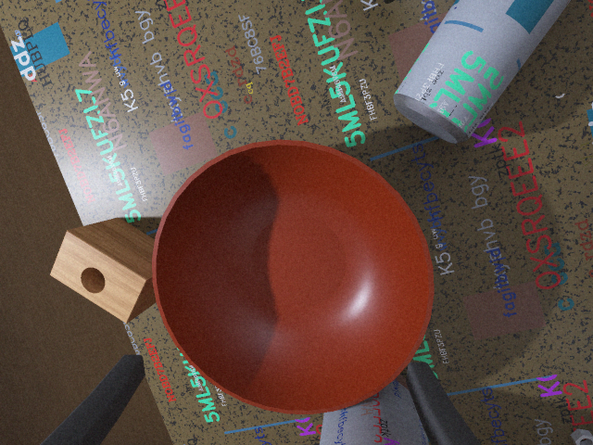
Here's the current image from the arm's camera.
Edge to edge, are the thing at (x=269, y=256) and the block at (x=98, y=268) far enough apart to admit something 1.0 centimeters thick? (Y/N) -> N.
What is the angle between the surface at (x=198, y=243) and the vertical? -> Approximately 37 degrees.
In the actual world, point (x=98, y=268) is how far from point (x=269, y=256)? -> Approximately 12.2 centimeters.
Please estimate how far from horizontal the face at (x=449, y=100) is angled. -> Approximately 3 degrees.
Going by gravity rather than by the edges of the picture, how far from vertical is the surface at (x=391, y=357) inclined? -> Approximately 20 degrees.
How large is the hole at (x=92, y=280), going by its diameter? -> Approximately 2.0 centimeters.
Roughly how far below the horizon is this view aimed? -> Approximately 75 degrees.
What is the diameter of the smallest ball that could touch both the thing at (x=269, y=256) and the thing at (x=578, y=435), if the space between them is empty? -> Approximately 16.1 centimeters.
